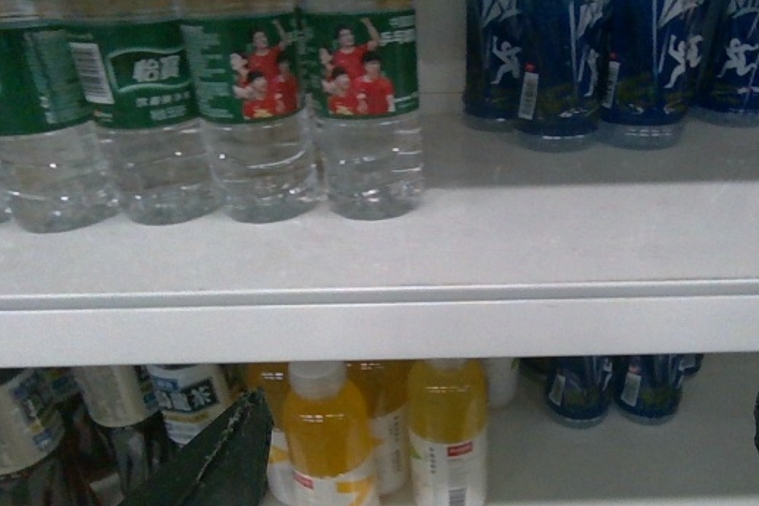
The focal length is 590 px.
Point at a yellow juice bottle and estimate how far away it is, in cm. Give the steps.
Position in the image: (323, 409)
Edges: (294, 464), (372, 451)
Apparent size = √((372 − 294)² + (464 − 451)²) = 79 px
Real size ≈ 5.8 cm
Distance = focal length × real size / apparent size = 590 × 5.8 / 79 = 43.3 cm
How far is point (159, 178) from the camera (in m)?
0.349
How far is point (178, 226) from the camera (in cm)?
35.9
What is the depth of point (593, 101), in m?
0.464
